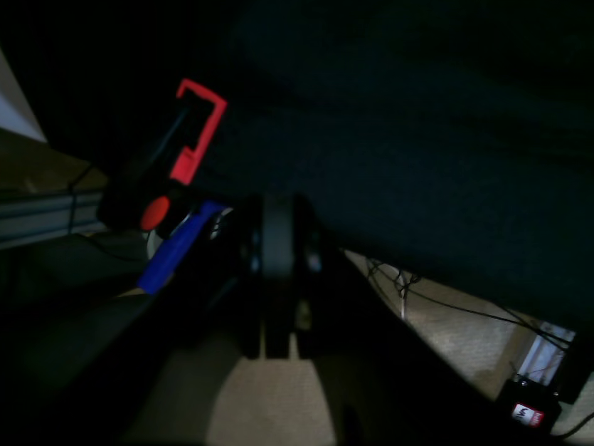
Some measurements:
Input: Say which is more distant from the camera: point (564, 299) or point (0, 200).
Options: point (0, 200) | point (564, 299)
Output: point (0, 200)
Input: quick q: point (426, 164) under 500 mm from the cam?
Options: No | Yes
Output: Yes
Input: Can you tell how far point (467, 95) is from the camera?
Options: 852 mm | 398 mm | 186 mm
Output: 186 mm
